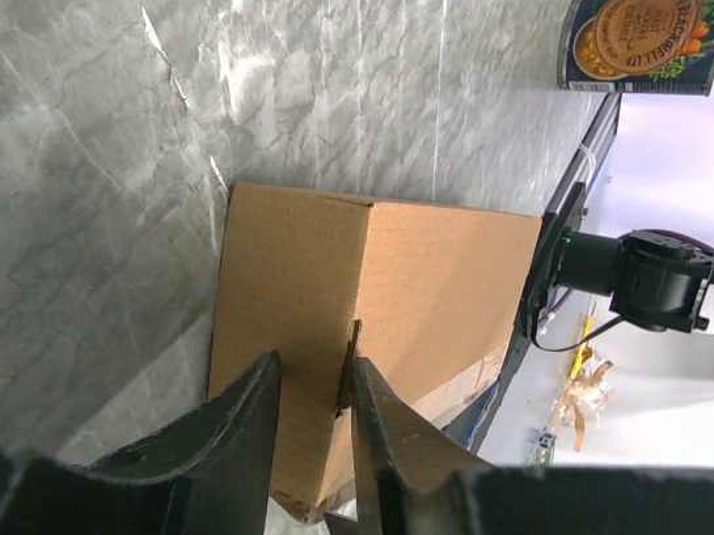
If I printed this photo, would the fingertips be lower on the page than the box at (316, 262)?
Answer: Yes.
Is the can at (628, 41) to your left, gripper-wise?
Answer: No.
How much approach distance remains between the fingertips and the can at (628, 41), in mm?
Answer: Approx. 319mm.
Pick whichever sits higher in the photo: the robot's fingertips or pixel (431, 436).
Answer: The robot's fingertips are higher in the photo.
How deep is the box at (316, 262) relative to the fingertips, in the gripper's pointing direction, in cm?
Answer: That'd be 1.9cm.
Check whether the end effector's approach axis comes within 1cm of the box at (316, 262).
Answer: No.
